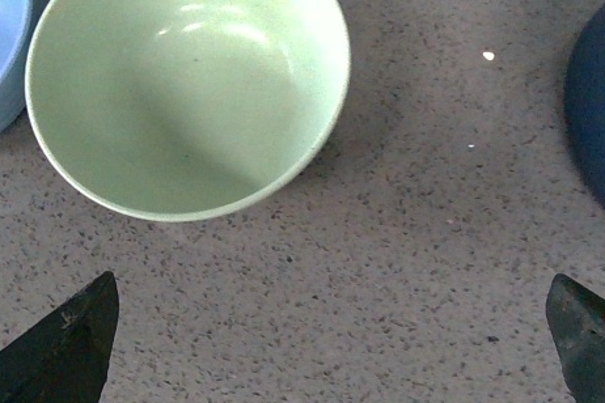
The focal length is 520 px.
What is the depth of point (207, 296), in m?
0.244
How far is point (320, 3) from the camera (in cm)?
21.7
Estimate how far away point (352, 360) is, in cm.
23.3
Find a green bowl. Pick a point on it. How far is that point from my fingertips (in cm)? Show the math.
Where the fingertips would meet: at (320, 285), depth: about 10.0 cm
Green bowl: at (187, 70), depth: about 27.0 cm
Forward = object depth - fingertip depth = 27.0 - 10.0 = 17.0 cm
Right of the fingertips: about -5.5 cm
Down from the fingertips: about -7.4 cm
Straight-line distance = sqrt(forward^2 + right^2 + down^2) = sqrt(17.0^2 + (-5.5)^2 + (-7.4)^2) = 19.3 cm
